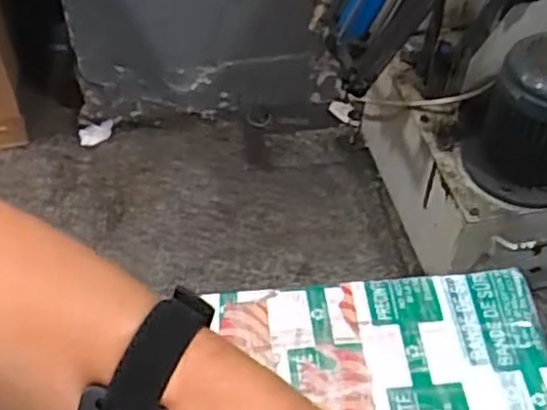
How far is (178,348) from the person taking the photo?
1.006 feet

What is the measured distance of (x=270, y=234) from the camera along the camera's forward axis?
1.46 metres

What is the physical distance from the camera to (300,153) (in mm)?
1616

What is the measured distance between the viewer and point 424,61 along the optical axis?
55.57 inches

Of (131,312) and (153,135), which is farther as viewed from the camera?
(153,135)

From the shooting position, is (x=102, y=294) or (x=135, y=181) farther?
(x=135, y=181)

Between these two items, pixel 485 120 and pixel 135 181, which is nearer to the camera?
pixel 485 120

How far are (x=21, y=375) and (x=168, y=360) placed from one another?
0.06 metres

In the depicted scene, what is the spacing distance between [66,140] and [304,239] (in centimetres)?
58.8

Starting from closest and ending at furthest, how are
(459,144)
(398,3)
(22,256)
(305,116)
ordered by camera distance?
(22,256) → (398,3) → (459,144) → (305,116)

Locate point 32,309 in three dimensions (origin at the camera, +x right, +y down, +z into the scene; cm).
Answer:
(-9.4, 4.1, 28.9)

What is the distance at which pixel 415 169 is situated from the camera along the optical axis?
1335 mm

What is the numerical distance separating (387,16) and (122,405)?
38.84 inches

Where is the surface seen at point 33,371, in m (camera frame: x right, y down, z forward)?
(-0.095, 0.066, 0.293)

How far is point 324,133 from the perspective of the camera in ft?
5.34

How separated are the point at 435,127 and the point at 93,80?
0.77 meters

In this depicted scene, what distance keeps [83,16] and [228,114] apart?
384mm

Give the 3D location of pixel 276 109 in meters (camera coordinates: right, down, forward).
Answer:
(0.008, -0.224, 1.728)

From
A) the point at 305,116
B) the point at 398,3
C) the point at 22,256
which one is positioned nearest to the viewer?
the point at 22,256

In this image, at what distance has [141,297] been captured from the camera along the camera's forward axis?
1.020 ft

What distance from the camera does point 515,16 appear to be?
1.17 m

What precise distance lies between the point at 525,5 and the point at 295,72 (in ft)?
1.89

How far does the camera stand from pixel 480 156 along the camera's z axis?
123.1cm
